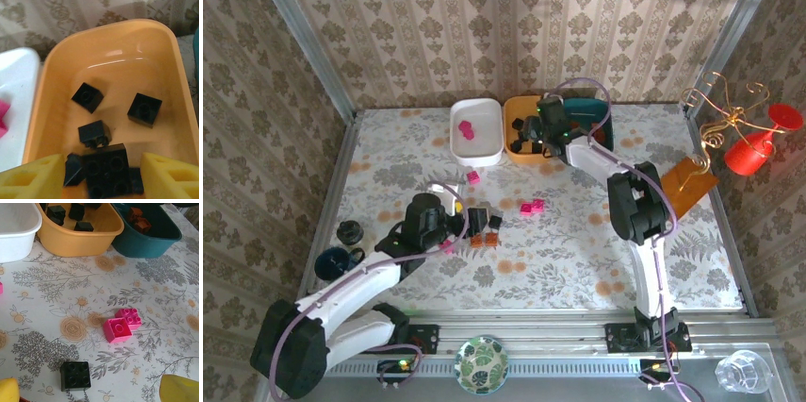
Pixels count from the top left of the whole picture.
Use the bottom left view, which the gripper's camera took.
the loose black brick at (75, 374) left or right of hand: left
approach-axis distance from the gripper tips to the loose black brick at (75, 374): 10 centimeters
